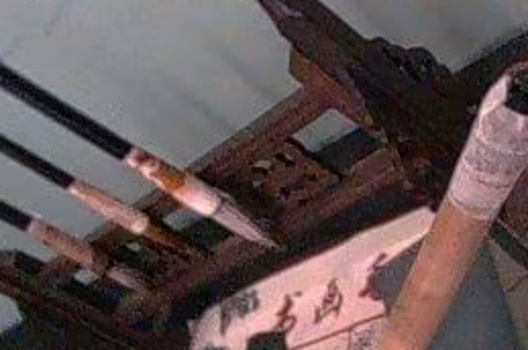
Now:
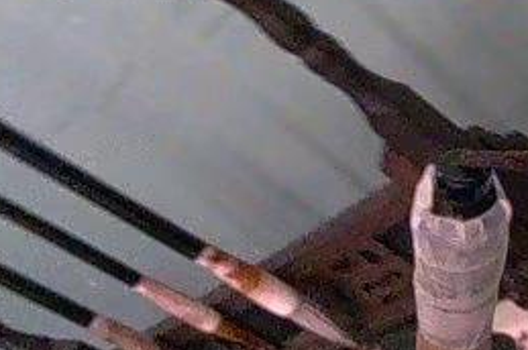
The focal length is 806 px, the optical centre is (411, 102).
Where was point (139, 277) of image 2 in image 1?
[72, 180]
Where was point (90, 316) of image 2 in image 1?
[27, 220]
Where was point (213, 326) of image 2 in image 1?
[142, 228]
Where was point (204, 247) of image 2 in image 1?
[132, 148]
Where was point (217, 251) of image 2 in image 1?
[143, 152]
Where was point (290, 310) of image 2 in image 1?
[212, 208]
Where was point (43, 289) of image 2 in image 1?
out of view
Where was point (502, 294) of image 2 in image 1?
[413, 203]
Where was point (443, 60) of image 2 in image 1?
out of view
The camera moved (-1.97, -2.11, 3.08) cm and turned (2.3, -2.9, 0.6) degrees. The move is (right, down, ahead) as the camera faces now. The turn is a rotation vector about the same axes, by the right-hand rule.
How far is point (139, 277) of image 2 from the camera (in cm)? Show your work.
Match in image 1: (72, 180)
Lens distortion: small
Corrected for the turn = (72, 180) rotated by (-2.3, 2.9, -0.6) degrees = (119, 214)
Shift in y = 214 − 277 = -63 px
Pixels from centre = 214 − 102 = 112 px
Depth = (focal length × move down − pixels from centre × move ahead) / shift = (806 × (-2.11) − 112 × 3.08) / (-63) = (-1700.66 − 344.96) / (-63) = -2045.62 / (-63) = 32.5 cm
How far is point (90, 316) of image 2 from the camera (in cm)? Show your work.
Match in image 1: (27, 220)
Lens distortion: small
Corrected for the turn = (27, 220) rotated by (-2.3, 2.9, -0.6) degrees = (75, 254)
Shift in y = 254 − 316 = -62 px
Pixels from centre = 254 − 102 = 152 px
Depth = (focal length × move down − pixels from centre × move ahead) / shift = (806 × (-2.11) − 152 × 3.08) / (-62) = (-1700.66 − 468.16) / (-62) = -2168.82 / (-62) = 35.0 cm
